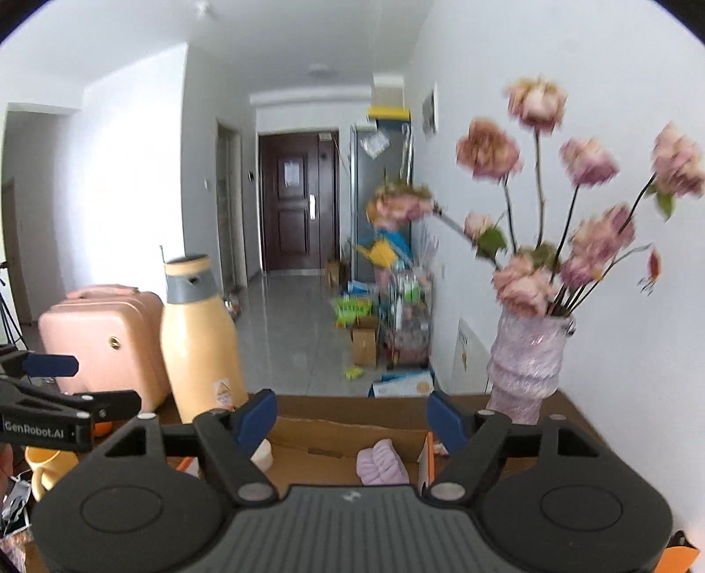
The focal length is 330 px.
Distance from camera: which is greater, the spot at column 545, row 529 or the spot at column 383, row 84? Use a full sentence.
Of the two, the spot at column 545, row 529 and the spot at column 383, row 84, the farther is the spot at column 383, row 84.

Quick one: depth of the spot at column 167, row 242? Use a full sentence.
In camera coordinates, the spot at column 167, row 242 has a depth of 2.5 meters.

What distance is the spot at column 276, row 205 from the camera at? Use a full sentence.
Seen from the camera, the spot at column 276, row 205 lies at a depth of 4.5 meters.

